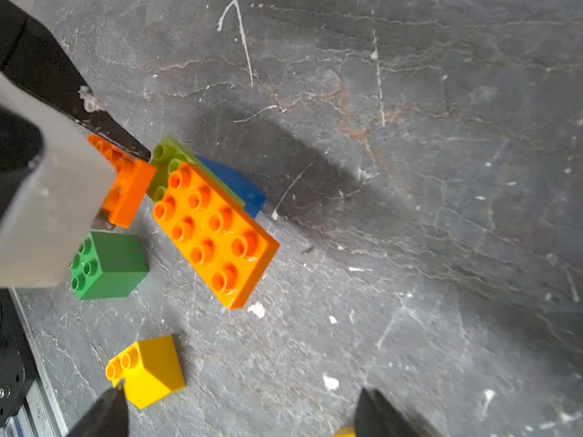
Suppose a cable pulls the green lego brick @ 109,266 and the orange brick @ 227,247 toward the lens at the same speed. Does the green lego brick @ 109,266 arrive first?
no
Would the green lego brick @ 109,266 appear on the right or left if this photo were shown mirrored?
right
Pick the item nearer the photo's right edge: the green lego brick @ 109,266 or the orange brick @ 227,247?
the orange brick
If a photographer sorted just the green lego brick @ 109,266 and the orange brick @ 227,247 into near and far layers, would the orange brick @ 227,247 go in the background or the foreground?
the foreground
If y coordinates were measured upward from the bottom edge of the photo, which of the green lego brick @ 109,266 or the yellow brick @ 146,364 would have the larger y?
the green lego brick
